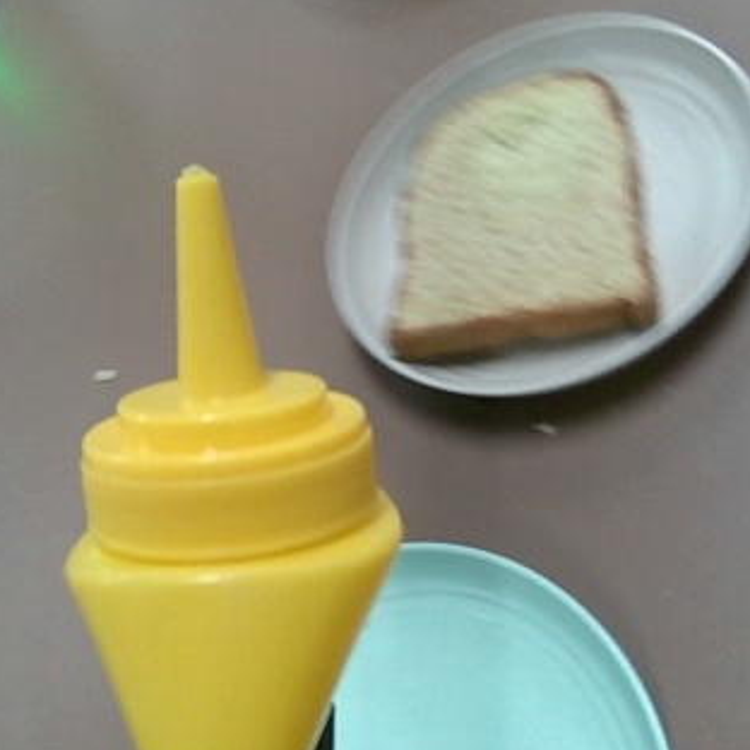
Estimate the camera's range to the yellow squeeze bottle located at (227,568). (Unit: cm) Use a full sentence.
The yellow squeeze bottle located at (227,568) is at a depth of 10.0 centimetres.
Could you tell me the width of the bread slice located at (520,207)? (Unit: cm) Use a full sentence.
Side to side, the width of the bread slice located at (520,207) is about 10.9 centimetres.
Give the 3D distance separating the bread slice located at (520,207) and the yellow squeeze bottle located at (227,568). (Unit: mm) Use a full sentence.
The bread slice located at (520,207) and the yellow squeeze bottle located at (227,568) sit about 347 millimetres from each other.
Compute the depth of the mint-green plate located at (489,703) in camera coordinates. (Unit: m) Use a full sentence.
The camera is separated from the mint-green plate located at (489,703) by 0.345 metres.
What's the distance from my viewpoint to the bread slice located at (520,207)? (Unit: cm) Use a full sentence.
Along the camera's viewing axis, the bread slice located at (520,207) is 41.6 centimetres out.
